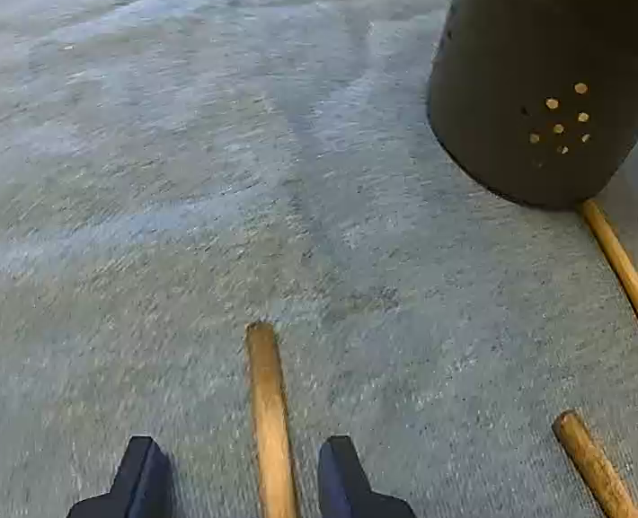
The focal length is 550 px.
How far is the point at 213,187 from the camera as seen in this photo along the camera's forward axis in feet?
0.547

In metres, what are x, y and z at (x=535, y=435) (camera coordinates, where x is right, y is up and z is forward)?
(0.059, -0.045, 0.133)

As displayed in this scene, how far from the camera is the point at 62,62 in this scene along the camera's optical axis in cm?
19.8

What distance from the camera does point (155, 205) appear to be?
161 millimetres

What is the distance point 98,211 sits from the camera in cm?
15.9

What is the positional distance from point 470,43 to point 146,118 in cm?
11.0

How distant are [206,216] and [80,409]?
67 millimetres

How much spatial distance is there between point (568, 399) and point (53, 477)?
13.8 cm

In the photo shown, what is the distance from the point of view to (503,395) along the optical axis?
13.9 centimetres

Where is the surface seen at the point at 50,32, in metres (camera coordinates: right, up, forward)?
(-0.114, 0.104, 0.209)

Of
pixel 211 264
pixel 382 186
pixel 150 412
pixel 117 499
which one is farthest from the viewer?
pixel 382 186

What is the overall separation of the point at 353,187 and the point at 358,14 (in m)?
0.101

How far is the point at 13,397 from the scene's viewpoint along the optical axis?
12.5cm

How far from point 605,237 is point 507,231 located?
3.6cm

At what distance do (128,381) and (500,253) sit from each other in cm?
11.4

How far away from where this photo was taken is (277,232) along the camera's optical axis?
160 mm

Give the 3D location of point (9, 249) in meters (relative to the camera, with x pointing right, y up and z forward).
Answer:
(-0.093, 0.005, 0.149)

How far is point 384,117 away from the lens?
190mm

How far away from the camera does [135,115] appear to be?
7.17 inches

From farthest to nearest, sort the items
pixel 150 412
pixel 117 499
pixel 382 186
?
pixel 382 186, pixel 150 412, pixel 117 499

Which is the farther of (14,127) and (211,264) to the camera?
(14,127)

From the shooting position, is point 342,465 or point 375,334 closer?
point 342,465

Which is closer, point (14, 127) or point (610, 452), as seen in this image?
point (610, 452)
